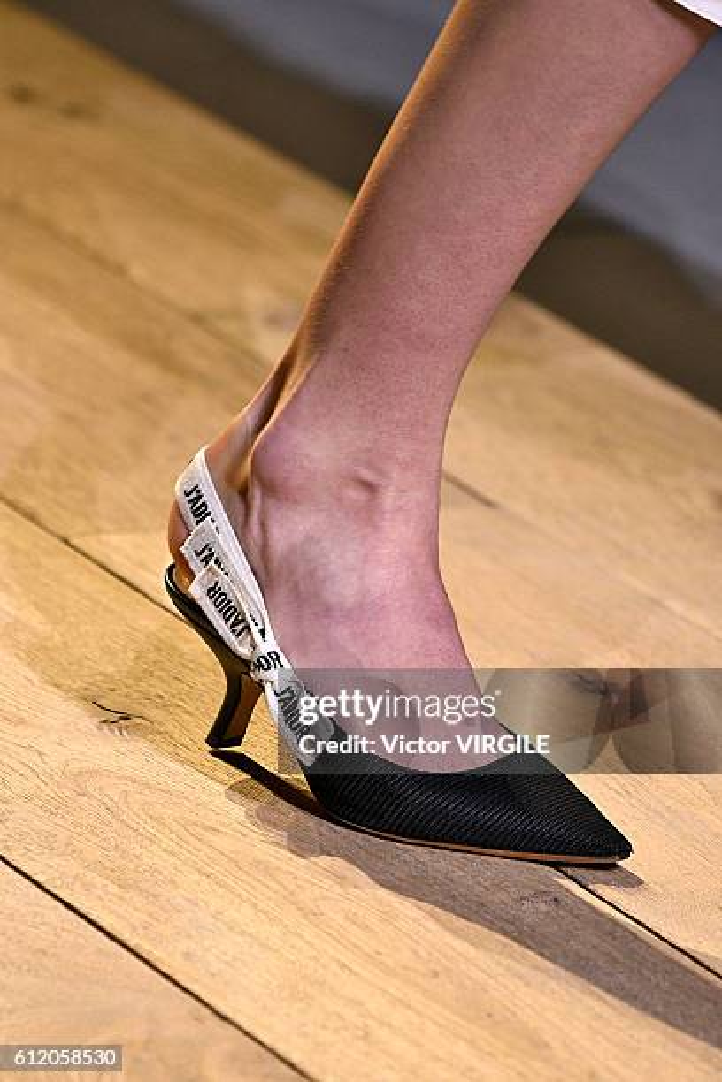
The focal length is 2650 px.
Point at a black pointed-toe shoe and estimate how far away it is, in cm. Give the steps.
Pixel: (356, 777)
Opposite edges: (168, 575), (614, 861)
Apparent size = √((614 − 168)² + (861 − 575)²) = 530 px
Actual size ≈ 23.9 cm
Depth = focal length × actual size / apparent size = 2650 × 23.9 / 530 = 119.5 cm
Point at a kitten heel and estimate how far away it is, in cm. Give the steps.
Pixel: (234, 709)
Opposite edges: (223, 746), (245, 670)
Apparent size = √((245 − 223)² + (746 − 670)²) = 79 px
Actual size ≈ 3.7 cm
Depth = focal length × actual size / apparent size = 2650 × 3.7 / 79 = 124.1 cm
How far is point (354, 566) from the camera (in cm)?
121.3
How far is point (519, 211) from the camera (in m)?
1.152
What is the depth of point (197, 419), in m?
1.588
